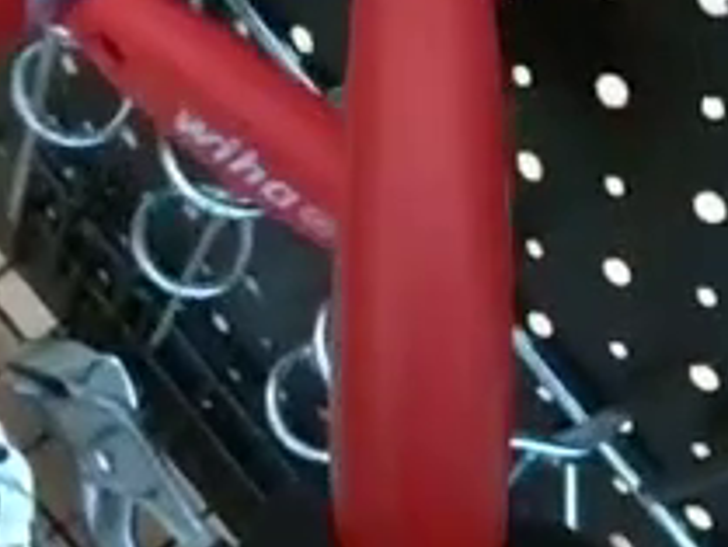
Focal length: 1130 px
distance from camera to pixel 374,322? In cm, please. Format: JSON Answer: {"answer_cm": 9}
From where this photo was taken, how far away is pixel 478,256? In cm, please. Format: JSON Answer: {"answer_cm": 9}
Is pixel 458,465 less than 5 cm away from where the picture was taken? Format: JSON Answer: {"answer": false}
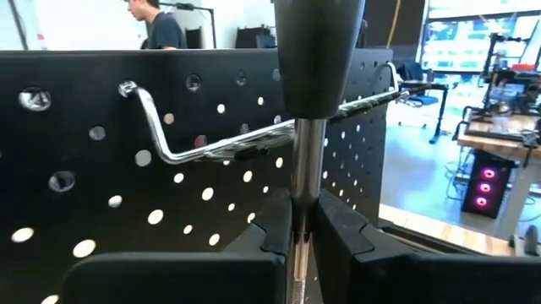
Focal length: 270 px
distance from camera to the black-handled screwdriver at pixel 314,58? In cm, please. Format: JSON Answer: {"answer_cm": 7}
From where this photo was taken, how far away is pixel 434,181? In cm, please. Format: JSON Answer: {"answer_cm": 252}
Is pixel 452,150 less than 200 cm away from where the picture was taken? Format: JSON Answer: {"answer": false}
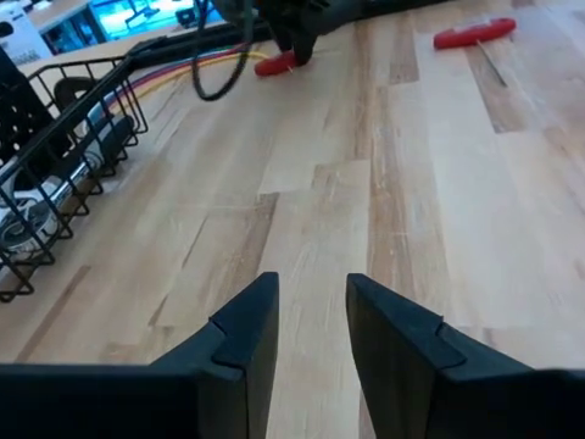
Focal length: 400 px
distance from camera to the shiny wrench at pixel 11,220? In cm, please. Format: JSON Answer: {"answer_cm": 30}
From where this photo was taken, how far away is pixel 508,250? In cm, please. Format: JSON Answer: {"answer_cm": 22}
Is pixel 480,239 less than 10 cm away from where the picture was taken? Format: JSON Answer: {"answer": false}
